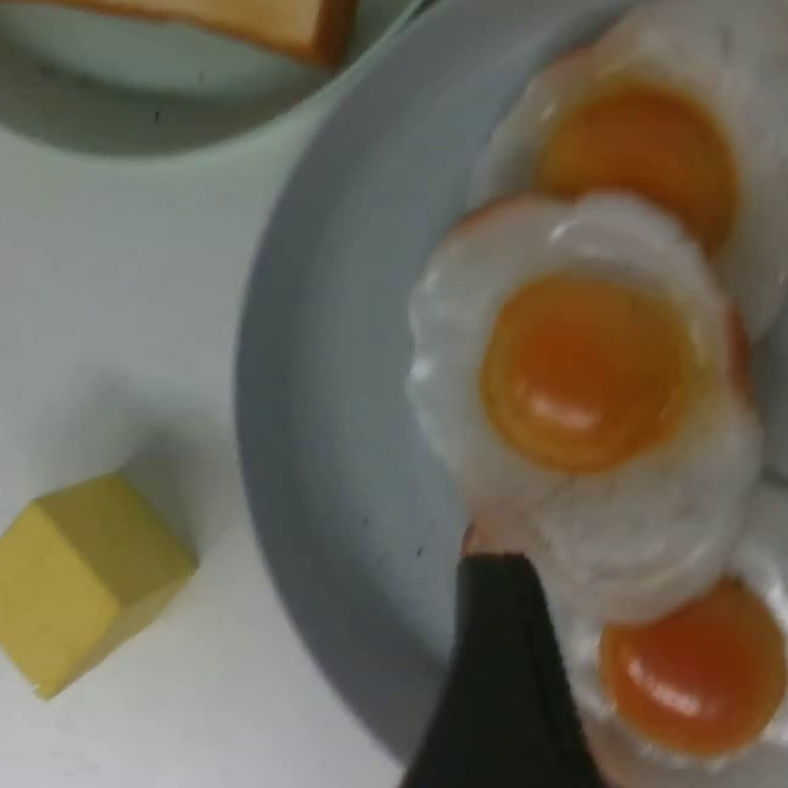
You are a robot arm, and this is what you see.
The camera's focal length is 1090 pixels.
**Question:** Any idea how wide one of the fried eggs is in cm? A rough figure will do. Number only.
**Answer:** 7

